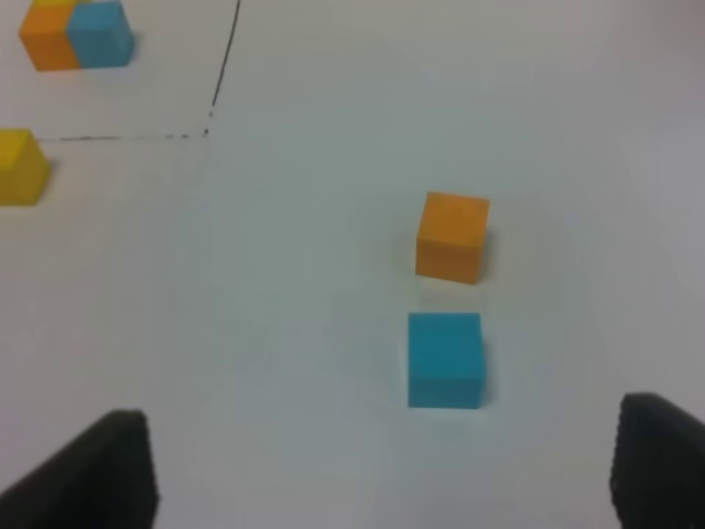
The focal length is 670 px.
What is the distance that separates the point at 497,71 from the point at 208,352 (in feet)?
1.12

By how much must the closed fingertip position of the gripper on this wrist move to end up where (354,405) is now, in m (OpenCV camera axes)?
(-0.003, 0.051, 0.269)

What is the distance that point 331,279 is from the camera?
0.45 m

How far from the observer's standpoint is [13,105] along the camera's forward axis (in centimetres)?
57.5

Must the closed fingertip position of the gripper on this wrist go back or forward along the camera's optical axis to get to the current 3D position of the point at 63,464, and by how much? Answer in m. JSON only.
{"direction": "back", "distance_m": 0.024}

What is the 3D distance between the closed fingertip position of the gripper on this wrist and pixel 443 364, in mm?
248

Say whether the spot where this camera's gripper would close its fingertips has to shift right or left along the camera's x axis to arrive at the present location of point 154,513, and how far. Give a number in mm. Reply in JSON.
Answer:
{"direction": "left", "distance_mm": 37}

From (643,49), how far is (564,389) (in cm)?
34.4

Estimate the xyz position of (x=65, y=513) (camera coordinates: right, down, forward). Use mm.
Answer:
(-37, 32, 87)

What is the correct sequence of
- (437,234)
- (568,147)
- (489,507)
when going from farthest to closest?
(568,147) > (437,234) > (489,507)

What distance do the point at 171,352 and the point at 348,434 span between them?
0.12m

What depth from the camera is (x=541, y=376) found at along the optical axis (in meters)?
0.39

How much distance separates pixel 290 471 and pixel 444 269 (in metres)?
0.16

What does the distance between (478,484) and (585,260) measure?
0.17m

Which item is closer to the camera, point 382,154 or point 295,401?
point 295,401

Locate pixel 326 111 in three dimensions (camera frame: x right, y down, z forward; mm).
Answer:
(-23, -126, 550)

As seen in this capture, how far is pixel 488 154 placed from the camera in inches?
20.11

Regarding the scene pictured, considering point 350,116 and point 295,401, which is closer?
point 295,401

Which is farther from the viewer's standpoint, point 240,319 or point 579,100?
point 579,100

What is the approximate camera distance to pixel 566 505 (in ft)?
1.14

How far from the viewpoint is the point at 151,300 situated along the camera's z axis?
0.44m

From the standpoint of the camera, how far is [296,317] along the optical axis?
42.9 centimetres

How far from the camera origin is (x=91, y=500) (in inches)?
3.69

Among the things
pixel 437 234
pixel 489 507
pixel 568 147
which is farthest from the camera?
pixel 568 147

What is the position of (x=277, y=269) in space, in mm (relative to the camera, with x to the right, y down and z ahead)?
(-53, 3, 453)

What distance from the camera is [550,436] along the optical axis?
0.37 m

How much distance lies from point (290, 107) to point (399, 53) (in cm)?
11.5
